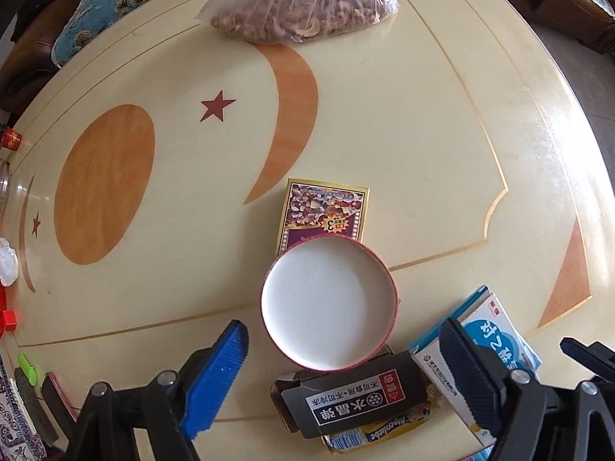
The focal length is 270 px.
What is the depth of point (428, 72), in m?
0.223
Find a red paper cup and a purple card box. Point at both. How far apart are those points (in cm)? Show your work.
Red paper cup: at (331, 303), depth ≈ 9.9 cm
Purple card box: at (324, 210), depth ≈ 18.9 cm
Difference in the image plane ≈ 4.9 cm
Depth difference = 18.9 - 9.9 = 9.0 cm
Distance = sqrt(difference in the image plane^2 + depth difference^2) = sqrt(4.9^2 + 9.0^2) = 10.2 cm
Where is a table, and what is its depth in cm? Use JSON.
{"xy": [390, 113], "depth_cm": 21.8}
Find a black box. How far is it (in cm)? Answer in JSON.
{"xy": [359, 398], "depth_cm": 17.6}
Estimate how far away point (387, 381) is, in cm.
17.7
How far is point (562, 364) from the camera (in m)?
0.210
